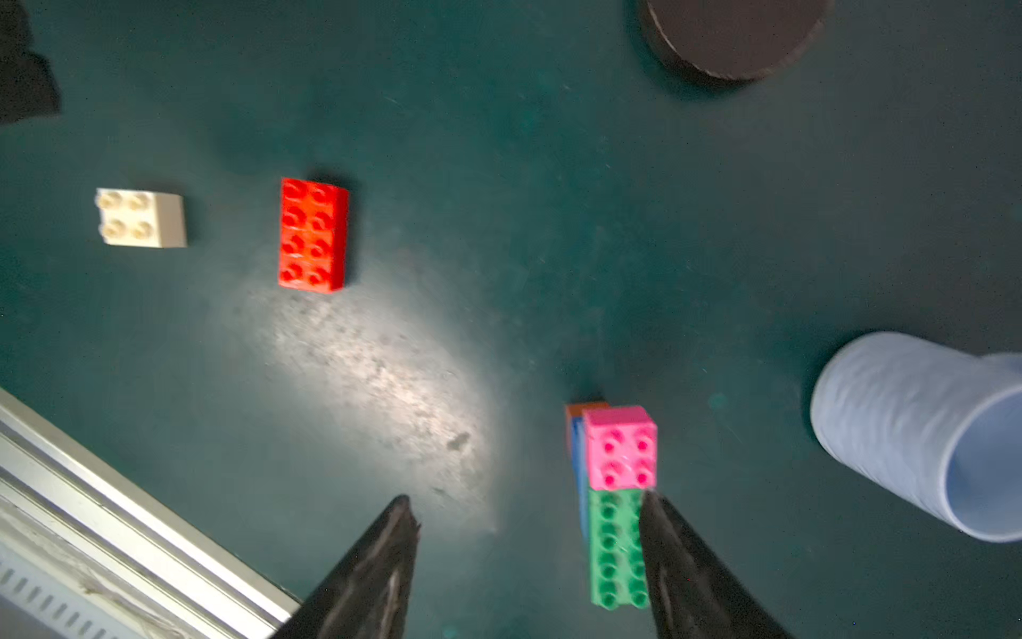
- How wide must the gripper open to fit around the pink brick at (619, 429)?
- 35 millimeters
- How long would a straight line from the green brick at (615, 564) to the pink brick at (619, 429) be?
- 65 millimeters
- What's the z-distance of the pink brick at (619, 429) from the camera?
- 178 millimeters
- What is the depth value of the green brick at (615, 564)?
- 181 millimeters
